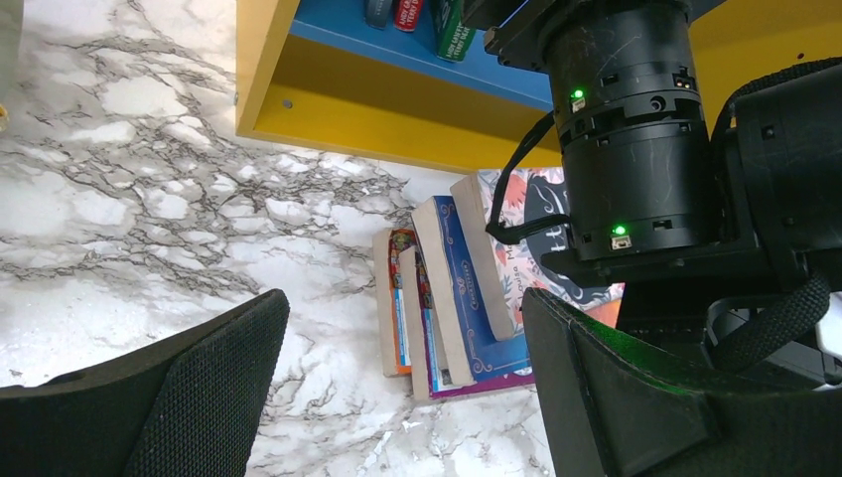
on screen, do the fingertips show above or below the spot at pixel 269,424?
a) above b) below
a
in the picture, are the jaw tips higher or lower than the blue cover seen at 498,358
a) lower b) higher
b
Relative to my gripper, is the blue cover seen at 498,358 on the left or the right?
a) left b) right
b
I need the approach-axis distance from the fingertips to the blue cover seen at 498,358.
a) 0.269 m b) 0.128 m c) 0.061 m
c
